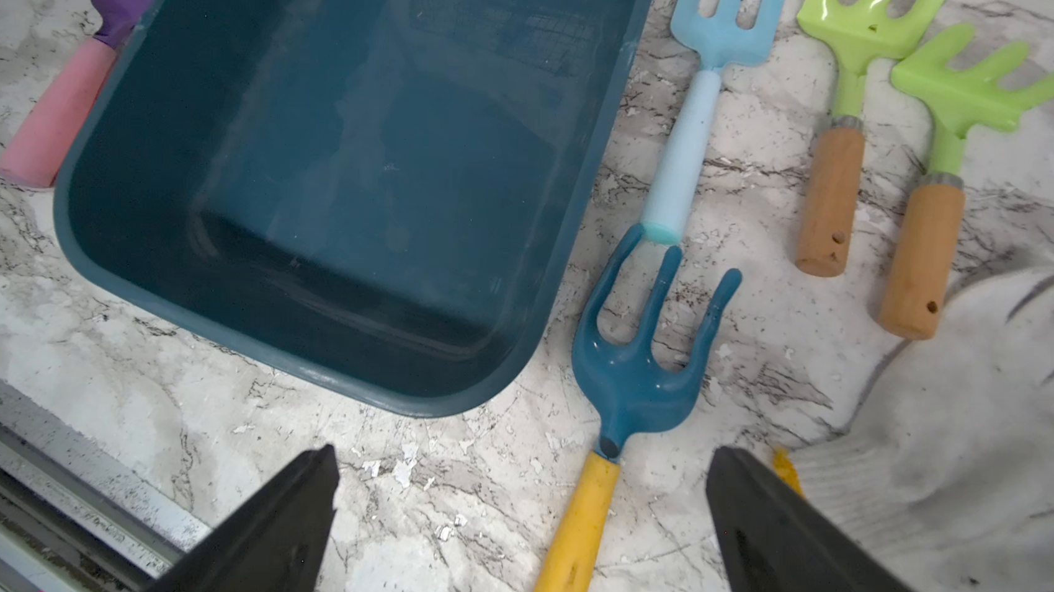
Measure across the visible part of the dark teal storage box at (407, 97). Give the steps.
Real size ≈ 24.4 cm
Endpoints: (148, 10), (600, 162)
Apparent size = √((600 - 148)² + (162 - 10)²) = 477 px
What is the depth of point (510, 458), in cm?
22.7
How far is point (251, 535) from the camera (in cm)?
6.8
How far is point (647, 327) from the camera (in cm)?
23.1
